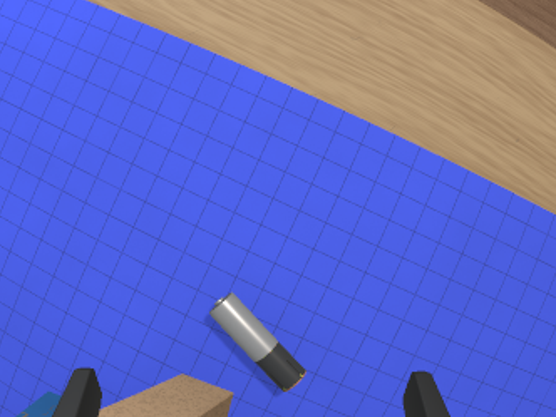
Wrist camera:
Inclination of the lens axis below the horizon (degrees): 89°
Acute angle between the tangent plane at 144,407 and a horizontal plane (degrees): 90°
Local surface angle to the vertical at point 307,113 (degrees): 90°
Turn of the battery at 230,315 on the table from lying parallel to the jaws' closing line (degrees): 47°
